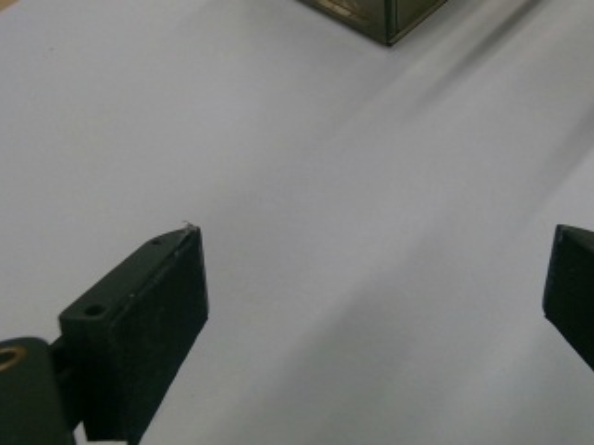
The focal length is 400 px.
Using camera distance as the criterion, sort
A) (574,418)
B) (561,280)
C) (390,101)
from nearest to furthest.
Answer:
(561,280), (574,418), (390,101)

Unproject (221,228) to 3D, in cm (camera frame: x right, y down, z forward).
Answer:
(-3.3, 0.3, 18.1)

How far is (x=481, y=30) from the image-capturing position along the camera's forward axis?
0.666 ft

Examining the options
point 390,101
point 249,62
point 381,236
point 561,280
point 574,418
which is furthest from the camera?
point 249,62

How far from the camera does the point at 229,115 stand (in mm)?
213

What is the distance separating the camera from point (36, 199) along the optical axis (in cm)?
21.5

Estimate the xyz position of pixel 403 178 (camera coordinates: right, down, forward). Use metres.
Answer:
(0.047, -0.019, 0.172)

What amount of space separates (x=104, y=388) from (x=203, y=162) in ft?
0.482

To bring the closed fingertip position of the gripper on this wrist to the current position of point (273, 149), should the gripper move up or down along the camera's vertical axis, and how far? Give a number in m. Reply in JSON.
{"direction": "up", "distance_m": 0.043}

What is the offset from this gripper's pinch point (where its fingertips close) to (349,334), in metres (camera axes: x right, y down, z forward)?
(0.000, 0.034, 0.034)

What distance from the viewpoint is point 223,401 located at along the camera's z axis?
0.479ft

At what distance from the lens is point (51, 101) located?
0.251 metres

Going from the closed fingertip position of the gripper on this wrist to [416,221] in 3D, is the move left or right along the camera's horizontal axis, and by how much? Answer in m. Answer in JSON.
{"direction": "right", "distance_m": 0.029}

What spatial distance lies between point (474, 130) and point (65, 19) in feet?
0.929

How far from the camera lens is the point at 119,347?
6.6cm

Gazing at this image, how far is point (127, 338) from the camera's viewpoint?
6.8 centimetres

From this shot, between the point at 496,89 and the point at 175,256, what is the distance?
0.559ft

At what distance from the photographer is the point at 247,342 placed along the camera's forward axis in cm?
15.4

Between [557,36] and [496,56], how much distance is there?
0.108 ft

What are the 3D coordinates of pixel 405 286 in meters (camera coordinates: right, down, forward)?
(0.041, 0.024, 0.150)

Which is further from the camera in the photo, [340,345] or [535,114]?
[535,114]

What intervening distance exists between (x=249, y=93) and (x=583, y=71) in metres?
0.164

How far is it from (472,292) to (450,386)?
3.5cm

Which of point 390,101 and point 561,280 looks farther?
point 390,101

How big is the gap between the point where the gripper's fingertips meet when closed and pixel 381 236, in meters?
0.052

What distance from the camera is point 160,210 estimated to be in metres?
0.193

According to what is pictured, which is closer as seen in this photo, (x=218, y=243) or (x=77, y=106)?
(x=218, y=243)
